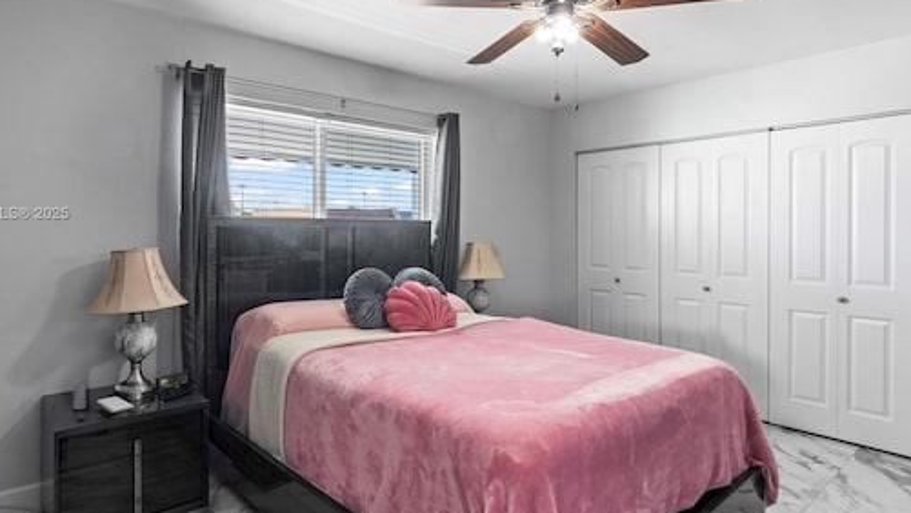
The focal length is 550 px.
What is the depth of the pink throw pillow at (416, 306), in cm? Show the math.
Edge pixels: (384, 312), (457, 312)
Actual size ≈ 39.7 cm
Size in pixels = 457 − 384 = 73 px
Distance from the camera = focal length × actual size ÷ size in pixels = 550 × 39.7 ÷ 73 = 299.1 cm
